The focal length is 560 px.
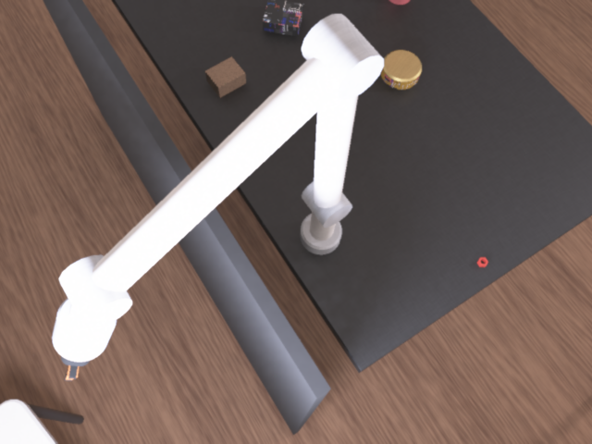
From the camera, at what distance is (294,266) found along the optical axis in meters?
1.048

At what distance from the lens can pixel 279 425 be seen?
1.734 meters

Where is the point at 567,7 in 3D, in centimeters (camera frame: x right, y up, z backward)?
(119.4, 94.2, -243.9)

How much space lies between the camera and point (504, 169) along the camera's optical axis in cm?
114.2

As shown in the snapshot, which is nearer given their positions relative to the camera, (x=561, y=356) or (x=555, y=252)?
(x=561, y=356)

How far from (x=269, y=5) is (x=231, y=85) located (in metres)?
0.228

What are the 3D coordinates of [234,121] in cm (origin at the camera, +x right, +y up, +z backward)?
(-12.9, 21.1, -116.9)

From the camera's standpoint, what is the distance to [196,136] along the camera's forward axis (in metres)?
2.132

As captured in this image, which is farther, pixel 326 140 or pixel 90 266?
pixel 326 140

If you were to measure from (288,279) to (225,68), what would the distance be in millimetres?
916

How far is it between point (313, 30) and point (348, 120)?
0.129 m

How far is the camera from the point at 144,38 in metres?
1.248

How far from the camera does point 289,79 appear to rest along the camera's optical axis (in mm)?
579

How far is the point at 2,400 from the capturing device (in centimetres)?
174.1

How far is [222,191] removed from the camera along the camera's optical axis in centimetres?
60.4

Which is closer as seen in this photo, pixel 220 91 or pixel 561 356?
pixel 220 91

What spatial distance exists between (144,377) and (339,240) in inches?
40.95
